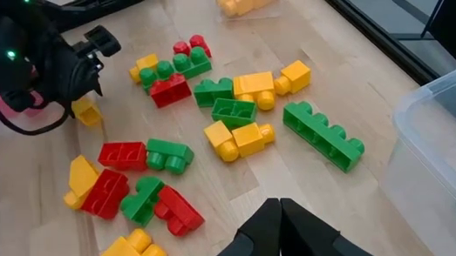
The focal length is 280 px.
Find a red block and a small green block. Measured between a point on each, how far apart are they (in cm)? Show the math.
Red block: at (174, 210), depth ≈ 35.9 cm
Small green block: at (137, 204), depth ≈ 36.8 cm
Difference in the image plane ≈ 5.2 cm
Depth difference = 36.8 - 35.9 = 0.9 cm
Distance = √(difference in the image plane² + depth difference²) = √(5.2² + 0.9²) = 5.3 cm
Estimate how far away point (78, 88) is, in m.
0.396
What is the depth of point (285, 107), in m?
0.416
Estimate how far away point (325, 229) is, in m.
0.076
